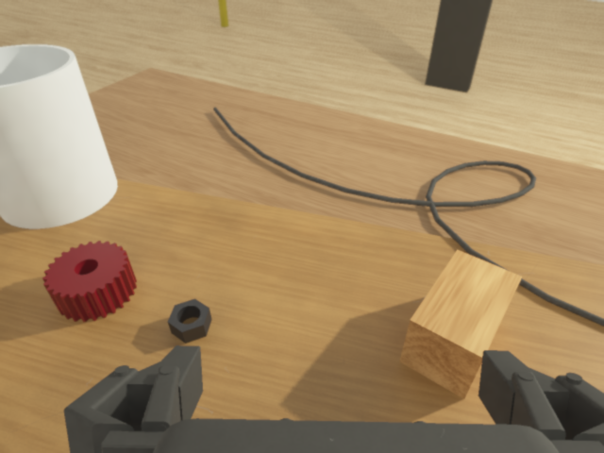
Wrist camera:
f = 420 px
Seen from my wrist camera, is the block above or below my line, and how far? Give it in cm. up 0.5
Given the gripper's current pointing direction, how far ahead of the fingertips is the gear? Give it in cm. Digits only. 6.2
Find the distance between the block and the camera. Give it in cm. Digits only. 19.0
From the wrist camera's point of view, how high or low is the gear relative to the gripper's aim? Give it in cm. up 0.8
In which direction and by how much should the end effector translate sideways to align with the mug? Give it in cm. left 17.5
Looking at the image, how far left or right of the fingertips is the gear? Give it in cm. left 12.7
Is the nut located at the right of the gripper, in this picture? Yes or no? no
